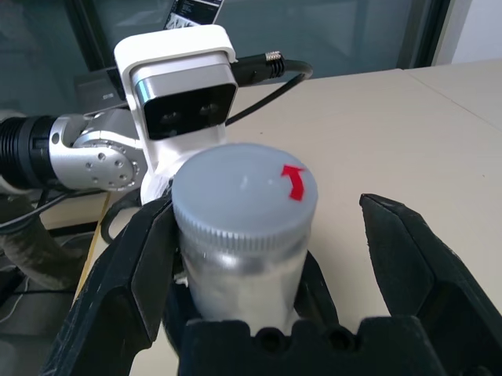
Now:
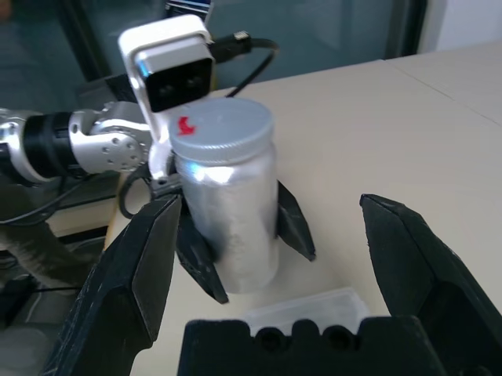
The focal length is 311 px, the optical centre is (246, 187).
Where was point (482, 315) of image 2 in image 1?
on the gripper
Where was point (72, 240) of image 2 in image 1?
[64, 233]
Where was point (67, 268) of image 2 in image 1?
[56, 263]
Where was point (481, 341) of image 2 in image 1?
on the gripper
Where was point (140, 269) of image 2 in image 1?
on the gripper
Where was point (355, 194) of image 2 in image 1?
hidden
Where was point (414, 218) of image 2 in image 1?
on the gripper
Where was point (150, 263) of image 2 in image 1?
on the gripper
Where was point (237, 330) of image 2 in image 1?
on the gripper
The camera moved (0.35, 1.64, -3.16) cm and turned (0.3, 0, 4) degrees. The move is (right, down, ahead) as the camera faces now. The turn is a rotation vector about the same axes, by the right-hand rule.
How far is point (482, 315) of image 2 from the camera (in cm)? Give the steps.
Match in image 1: it moves with the camera, so can't triangulate
Estimated depth ≈ 6.5 cm
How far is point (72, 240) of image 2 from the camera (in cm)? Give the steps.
Match in image 1: (64, 233)
Lens distortion: small
With the camera's turn undone = (64, 233) rotated by (-0.3, 0, -4) degrees = (68, 247)
Disparity in y = 247 - 240 = 7 px, too small to triangulate
Estimated depth ≈ 95.5 cm
